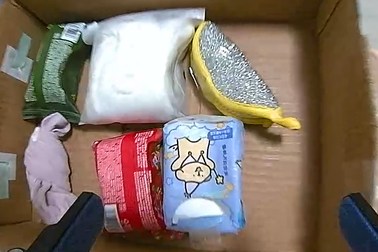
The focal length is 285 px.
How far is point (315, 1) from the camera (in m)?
0.247
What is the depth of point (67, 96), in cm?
25.6
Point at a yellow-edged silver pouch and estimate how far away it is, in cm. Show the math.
Position in the image: (232, 73)
Edge pixels: (191, 36), (267, 128)
Size in the image = √((267 − 191)² + (128 − 36)²) = 119 px
True size ≈ 11.1 cm
Depth = focal length × true size / size in the image = 285 × 11.1 / 119 = 26.6 cm
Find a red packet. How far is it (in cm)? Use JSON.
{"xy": [128, 174], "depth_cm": 23.9}
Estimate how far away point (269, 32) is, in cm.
28.9
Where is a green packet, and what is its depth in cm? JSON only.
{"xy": [54, 73], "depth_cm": 24.8}
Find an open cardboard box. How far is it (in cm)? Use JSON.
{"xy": [342, 87], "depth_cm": 21.0}
